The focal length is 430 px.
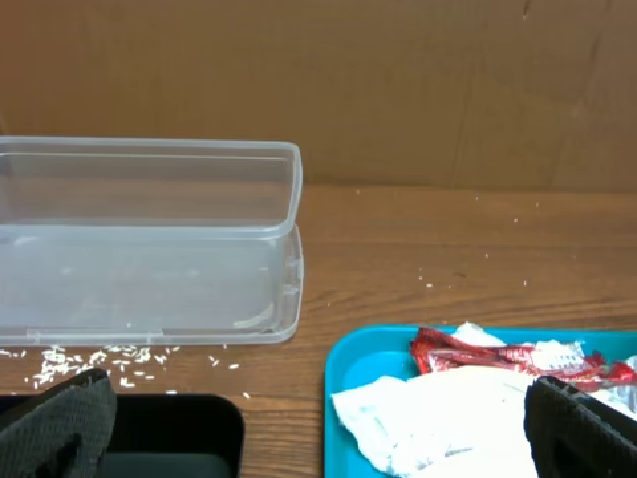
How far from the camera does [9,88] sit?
1.748ft

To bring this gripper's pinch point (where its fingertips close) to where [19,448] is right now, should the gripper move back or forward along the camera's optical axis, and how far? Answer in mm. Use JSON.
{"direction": "back", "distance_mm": 29}

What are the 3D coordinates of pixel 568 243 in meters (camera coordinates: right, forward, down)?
(0.286, 0.487, 0.005)

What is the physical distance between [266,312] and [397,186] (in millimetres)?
343

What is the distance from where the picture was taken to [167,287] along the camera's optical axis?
0.309 meters

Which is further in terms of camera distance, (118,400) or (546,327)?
(546,327)

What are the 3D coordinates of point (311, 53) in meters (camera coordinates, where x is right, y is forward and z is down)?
(-0.009, 0.517, -0.222)

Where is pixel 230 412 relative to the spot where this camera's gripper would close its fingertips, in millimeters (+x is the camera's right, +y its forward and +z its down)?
(-49, 143, 62)

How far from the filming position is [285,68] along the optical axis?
524mm

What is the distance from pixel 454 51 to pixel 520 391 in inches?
16.19

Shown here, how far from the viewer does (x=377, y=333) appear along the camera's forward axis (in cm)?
32.3

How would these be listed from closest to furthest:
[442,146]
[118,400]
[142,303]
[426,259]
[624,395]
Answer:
[118,400] → [624,395] → [142,303] → [426,259] → [442,146]

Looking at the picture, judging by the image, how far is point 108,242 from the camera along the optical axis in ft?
0.916

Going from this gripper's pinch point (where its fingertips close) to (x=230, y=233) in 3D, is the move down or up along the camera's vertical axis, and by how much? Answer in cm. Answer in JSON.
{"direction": "up", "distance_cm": 3.8}

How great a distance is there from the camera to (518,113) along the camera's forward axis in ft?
1.829

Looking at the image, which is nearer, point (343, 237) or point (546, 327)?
point (546, 327)

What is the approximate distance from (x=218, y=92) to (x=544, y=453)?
0.534m

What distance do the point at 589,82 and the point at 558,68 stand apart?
0.162 feet

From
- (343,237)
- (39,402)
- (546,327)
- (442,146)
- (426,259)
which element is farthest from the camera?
(442,146)

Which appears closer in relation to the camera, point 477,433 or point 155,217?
point 477,433

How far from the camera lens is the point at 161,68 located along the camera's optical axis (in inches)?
20.59

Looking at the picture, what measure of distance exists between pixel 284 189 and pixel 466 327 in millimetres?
216

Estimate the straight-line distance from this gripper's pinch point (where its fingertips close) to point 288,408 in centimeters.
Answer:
21.0

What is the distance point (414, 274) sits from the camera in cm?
42.8

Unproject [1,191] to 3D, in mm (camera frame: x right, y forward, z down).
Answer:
(-323, 439, -48)

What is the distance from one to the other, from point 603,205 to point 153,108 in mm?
612

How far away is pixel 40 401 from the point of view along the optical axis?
0.074 m
